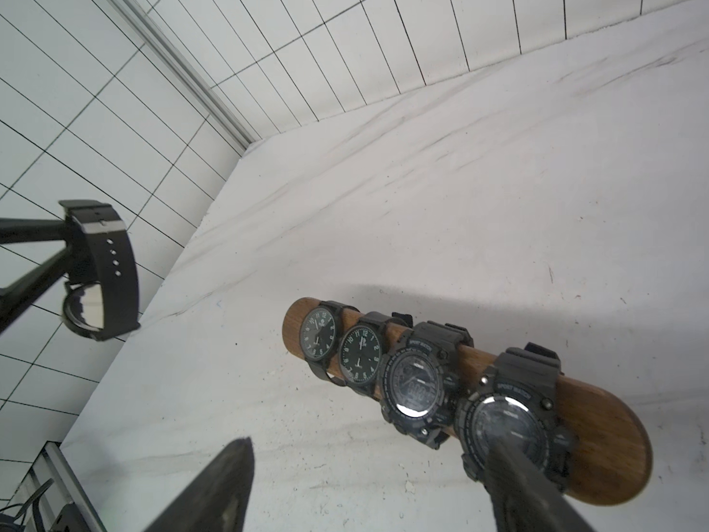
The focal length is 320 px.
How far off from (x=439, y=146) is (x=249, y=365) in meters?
0.376

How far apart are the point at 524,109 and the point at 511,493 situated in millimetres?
432

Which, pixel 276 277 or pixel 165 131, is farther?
pixel 165 131

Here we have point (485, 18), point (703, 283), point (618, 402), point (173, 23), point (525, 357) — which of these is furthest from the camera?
point (173, 23)

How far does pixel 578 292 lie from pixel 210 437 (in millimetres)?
420

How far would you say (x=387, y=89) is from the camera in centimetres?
60.2

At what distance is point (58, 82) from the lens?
625 millimetres

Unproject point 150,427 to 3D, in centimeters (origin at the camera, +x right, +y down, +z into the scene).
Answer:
(-28.8, 21.4, 46.7)

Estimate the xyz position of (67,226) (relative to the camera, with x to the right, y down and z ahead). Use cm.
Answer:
(-18.1, -2.3, 21.3)

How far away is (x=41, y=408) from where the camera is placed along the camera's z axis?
620mm

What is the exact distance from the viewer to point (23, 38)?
1.930 feet

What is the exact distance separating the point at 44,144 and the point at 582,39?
0.881 meters

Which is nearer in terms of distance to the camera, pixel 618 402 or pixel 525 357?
pixel 618 402

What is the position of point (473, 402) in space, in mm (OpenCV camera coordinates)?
(62, 66, 164)

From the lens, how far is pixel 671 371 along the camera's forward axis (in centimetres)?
20.0

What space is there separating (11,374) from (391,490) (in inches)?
28.04

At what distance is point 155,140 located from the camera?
0.746m

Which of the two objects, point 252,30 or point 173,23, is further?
point 173,23

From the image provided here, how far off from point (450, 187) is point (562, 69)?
202 mm

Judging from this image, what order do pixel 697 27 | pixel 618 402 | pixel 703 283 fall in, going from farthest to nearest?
pixel 697 27
pixel 703 283
pixel 618 402

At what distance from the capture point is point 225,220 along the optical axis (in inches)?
27.65

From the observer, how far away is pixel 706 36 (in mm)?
313

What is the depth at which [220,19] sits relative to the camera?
0.640 m
